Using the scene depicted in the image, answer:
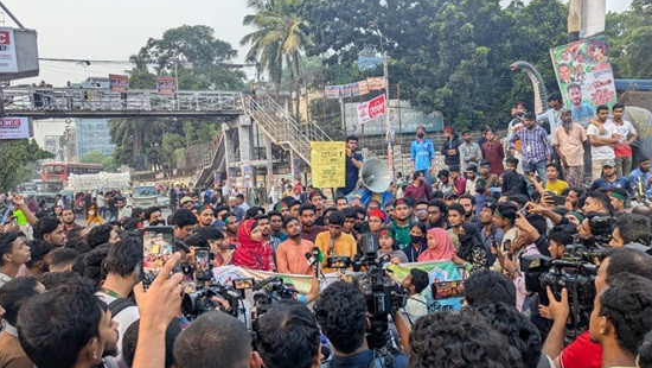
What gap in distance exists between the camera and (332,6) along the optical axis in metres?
25.7

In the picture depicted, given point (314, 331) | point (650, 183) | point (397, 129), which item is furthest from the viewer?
point (397, 129)

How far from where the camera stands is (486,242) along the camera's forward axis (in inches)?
241

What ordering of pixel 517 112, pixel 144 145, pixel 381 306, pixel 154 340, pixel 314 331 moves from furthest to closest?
pixel 144 145 → pixel 517 112 → pixel 381 306 → pixel 314 331 → pixel 154 340

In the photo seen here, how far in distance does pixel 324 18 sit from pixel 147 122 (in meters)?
22.9

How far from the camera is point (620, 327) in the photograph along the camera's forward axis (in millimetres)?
2508

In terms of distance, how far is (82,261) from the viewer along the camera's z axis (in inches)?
169

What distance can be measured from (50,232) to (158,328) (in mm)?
4923

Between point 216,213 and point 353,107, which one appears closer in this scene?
point 216,213

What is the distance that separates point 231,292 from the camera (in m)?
3.86

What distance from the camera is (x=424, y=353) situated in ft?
6.54

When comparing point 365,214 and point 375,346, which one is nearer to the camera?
point 375,346

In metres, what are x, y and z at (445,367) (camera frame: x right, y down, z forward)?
(0.37, 0.56, 1.93)

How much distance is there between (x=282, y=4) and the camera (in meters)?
34.8

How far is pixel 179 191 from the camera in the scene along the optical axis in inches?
1128

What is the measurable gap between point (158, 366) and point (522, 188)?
7.42 meters

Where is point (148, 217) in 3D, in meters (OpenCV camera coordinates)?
(-1.97, 0.38, 7.03)

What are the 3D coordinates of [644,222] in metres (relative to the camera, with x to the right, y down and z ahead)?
(2.15, 0.26, 4.19)

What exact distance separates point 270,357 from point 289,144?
2408 cm

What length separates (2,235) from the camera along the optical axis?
5253mm

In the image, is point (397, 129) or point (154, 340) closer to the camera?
point (154, 340)

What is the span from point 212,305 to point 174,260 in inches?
61.1

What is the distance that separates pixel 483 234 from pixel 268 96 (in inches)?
960
